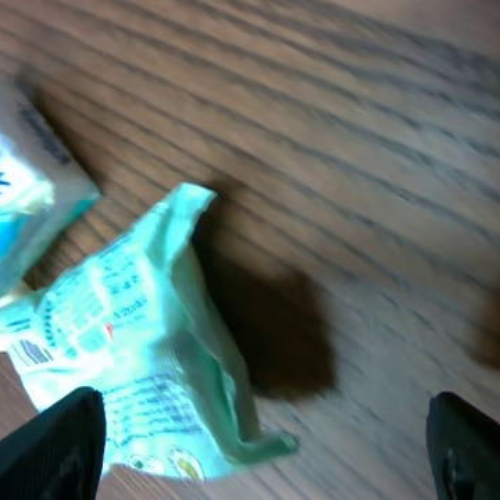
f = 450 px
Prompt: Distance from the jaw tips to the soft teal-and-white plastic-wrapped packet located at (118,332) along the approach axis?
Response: 0.028 m

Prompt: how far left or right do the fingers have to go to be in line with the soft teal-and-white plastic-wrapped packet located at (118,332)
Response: 0.042 m left

